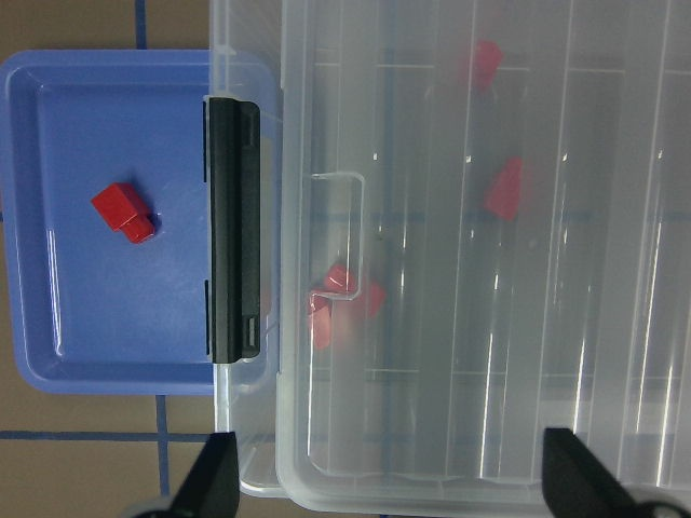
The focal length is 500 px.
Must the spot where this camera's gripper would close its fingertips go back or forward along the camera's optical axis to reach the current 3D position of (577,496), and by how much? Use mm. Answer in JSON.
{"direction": "back", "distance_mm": 37}

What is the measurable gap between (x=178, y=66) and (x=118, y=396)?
0.34m

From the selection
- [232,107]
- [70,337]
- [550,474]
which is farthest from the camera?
[70,337]

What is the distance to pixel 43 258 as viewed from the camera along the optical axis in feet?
1.66

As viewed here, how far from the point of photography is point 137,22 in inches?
18.92

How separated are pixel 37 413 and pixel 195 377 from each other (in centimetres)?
18.6

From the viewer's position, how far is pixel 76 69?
0.47 m

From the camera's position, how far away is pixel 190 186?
19.66 inches

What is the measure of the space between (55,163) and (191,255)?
161 mm

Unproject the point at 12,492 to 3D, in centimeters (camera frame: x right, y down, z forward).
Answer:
(-37.1, 25.6, 54.9)

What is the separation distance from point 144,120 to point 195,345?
232 mm

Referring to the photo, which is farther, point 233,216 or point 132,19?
point 132,19

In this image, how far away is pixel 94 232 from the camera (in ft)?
1.66

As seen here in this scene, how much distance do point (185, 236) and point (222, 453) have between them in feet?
1.33

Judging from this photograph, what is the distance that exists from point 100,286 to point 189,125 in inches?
7.41

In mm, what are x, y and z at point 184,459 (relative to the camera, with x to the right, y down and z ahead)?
(-177, 214, 539)

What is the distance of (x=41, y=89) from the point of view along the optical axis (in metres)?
0.48

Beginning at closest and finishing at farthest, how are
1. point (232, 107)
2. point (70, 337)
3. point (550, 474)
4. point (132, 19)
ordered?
1. point (550, 474)
2. point (232, 107)
3. point (132, 19)
4. point (70, 337)

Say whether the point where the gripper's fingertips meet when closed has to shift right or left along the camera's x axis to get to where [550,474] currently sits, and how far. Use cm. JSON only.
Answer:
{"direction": "right", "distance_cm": 4.4}

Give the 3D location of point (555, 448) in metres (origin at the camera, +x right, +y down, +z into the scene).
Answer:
(0.056, 0.051, 0.136)

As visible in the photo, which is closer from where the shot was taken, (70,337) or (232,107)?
(232,107)

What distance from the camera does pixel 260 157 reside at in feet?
1.10

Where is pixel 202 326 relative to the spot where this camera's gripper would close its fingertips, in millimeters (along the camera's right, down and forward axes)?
(-163, 10, 358)

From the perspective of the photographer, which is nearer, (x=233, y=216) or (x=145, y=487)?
(x=233, y=216)

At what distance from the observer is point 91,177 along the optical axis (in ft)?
1.64

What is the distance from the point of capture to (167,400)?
53.0 cm

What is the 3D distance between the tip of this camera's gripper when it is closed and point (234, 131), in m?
0.23
